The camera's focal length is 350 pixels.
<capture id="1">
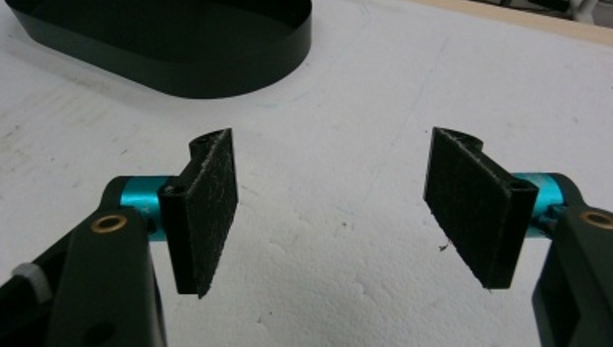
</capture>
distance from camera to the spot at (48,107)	24.7cm
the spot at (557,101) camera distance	24.0cm
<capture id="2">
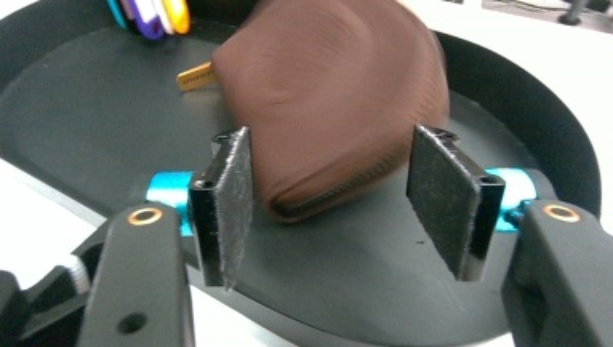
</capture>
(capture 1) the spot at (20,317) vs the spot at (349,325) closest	the spot at (20,317)
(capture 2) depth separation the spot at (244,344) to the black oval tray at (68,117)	7.0cm
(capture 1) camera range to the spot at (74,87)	26.2cm
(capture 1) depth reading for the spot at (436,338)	14.5cm
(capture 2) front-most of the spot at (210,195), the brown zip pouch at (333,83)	the spot at (210,195)
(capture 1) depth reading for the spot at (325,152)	21.3cm
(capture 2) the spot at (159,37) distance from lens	21.1cm
